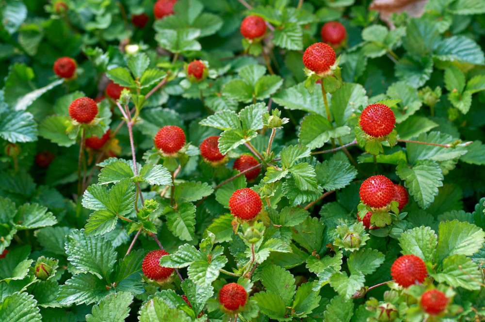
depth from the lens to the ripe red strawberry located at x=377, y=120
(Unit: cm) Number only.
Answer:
23.1
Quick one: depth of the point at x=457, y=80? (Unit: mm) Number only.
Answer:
285
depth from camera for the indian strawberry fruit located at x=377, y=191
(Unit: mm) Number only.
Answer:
228
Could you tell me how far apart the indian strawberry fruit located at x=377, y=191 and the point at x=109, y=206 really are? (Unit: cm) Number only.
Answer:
9.5
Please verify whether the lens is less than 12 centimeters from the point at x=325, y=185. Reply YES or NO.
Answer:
NO
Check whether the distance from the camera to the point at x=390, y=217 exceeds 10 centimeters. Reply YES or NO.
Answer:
YES
